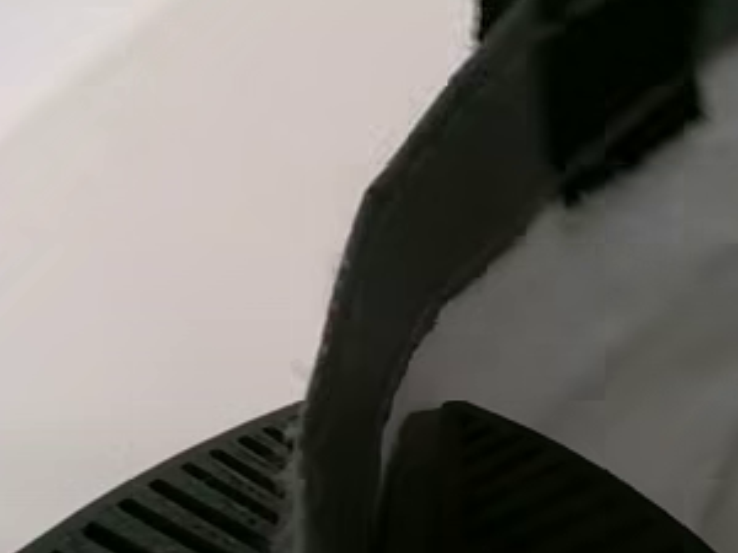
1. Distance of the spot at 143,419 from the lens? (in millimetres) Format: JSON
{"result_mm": 555}
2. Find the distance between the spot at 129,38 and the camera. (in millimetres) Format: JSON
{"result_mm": 401}
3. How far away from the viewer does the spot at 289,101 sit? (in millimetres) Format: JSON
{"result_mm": 407}
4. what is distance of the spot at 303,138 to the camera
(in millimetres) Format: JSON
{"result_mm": 417}
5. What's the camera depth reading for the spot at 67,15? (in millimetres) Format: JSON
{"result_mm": 404}
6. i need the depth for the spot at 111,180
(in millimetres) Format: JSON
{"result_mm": 452}
